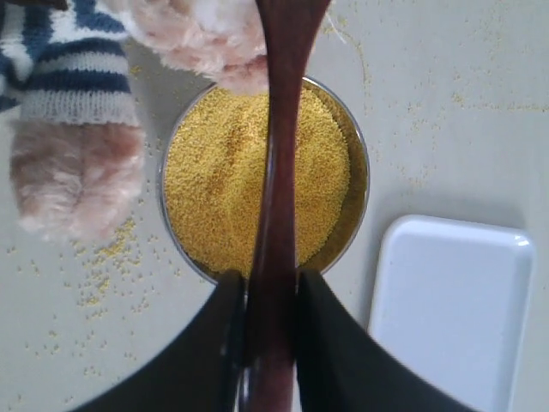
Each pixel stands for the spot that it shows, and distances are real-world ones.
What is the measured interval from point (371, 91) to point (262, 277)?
0.949 ft

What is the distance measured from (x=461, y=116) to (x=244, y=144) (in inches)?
9.52

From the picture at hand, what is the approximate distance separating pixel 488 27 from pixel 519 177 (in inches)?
6.11

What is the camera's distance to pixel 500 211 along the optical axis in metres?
0.44

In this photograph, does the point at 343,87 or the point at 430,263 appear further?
the point at 430,263

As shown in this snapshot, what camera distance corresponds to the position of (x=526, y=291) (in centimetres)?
45.0

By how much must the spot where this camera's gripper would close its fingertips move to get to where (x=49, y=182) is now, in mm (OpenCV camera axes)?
(-78, -34, 30)

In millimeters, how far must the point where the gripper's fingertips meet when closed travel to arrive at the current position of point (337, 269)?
250

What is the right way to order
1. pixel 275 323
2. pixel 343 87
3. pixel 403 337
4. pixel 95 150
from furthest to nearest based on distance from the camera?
pixel 403 337 → pixel 343 87 → pixel 95 150 → pixel 275 323

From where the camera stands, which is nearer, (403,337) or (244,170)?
(244,170)

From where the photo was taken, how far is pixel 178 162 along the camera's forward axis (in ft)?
0.81

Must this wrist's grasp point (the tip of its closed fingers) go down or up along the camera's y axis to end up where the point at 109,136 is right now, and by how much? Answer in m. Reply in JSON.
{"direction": "up", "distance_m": 0.051}

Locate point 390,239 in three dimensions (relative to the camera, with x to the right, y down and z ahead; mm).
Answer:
(104, 45, 372)

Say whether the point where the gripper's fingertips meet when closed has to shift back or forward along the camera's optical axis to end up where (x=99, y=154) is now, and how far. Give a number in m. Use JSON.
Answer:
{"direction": "forward", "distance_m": 0.037}

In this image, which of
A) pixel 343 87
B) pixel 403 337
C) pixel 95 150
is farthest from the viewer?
pixel 403 337

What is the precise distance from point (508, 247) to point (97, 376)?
1.303ft

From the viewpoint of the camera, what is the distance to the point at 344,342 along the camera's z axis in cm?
8.1

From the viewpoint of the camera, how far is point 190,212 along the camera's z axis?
10.05 inches

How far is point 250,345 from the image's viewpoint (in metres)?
0.10

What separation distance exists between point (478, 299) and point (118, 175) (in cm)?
39.7

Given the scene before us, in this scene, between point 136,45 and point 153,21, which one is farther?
point 136,45

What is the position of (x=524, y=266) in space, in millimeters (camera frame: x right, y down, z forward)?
(264, 82, 447)

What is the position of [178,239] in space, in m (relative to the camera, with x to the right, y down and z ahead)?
(-0.055, 0.030, 0.250)

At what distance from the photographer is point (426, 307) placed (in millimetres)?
403

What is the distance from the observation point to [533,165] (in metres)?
0.45

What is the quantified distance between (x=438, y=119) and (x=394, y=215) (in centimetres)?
9.9

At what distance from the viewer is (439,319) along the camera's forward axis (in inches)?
16.18
